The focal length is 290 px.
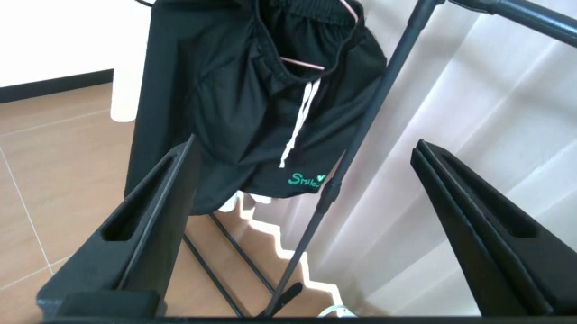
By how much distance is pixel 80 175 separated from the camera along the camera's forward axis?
53.95 inches

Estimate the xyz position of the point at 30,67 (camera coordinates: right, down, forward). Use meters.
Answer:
(-1.401, -0.534, 1.559)

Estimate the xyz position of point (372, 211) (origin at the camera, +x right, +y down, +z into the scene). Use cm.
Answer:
(27.5, 15.0, 93.8)

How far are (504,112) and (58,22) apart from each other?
2003 millimetres

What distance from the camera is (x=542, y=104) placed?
51.2 centimetres

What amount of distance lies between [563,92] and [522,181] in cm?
19.2

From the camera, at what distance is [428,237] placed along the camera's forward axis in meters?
0.82

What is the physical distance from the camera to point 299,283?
125.7 centimetres

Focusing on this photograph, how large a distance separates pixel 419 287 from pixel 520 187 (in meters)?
0.50

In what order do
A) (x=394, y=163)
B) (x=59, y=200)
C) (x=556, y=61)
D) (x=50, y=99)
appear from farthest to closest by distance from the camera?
(x=50, y=99)
(x=59, y=200)
(x=394, y=163)
(x=556, y=61)

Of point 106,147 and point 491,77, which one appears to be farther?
point 106,147

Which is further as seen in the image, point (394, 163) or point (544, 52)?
point (394, 163)

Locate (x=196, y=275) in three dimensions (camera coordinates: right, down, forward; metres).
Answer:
(-0.375, 0.459, 1.194)

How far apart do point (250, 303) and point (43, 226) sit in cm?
89.5

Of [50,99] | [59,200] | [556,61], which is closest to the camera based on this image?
[556,61]

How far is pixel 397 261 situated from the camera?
96.0 centimetres

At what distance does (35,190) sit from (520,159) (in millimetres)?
1719

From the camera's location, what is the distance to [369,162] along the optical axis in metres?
0.86

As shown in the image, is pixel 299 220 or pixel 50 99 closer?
pixel 299 220

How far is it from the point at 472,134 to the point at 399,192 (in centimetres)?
26.2

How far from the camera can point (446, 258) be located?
32.11 inches

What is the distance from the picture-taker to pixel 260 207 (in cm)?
147.6

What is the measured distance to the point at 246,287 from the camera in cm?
120.4
